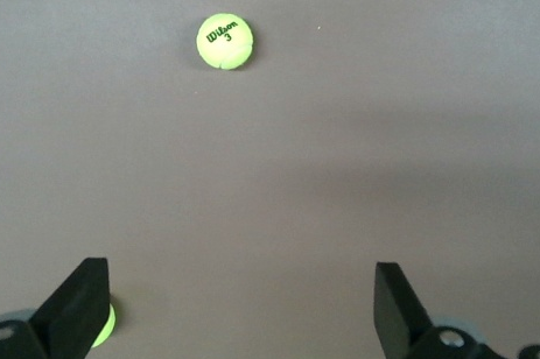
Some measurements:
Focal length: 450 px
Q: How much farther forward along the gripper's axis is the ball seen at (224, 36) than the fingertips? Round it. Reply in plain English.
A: The ball seen at (224, 36) is 38cm ahead.
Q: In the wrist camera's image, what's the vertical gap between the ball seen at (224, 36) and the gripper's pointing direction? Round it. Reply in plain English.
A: 12cm up in the wrist view.
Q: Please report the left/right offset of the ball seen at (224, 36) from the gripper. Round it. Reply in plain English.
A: My estimate is 5cm left.
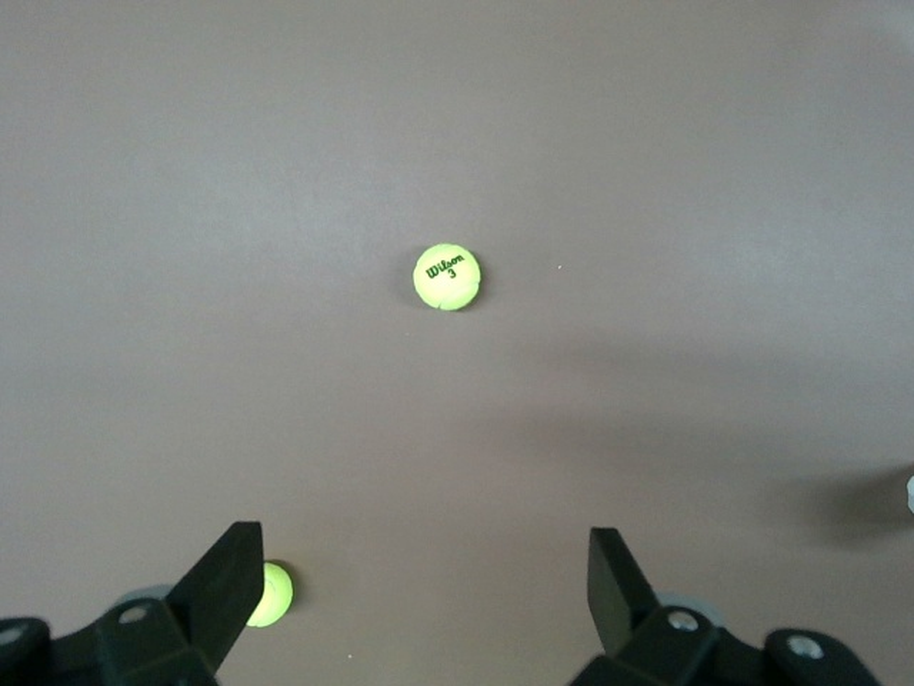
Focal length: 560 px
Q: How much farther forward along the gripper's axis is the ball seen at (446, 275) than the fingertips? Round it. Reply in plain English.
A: The ball seen at (446, 275) is 40cm ahead.
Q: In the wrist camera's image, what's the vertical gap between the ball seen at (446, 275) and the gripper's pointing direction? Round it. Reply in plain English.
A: 10cm up in the wrist view.
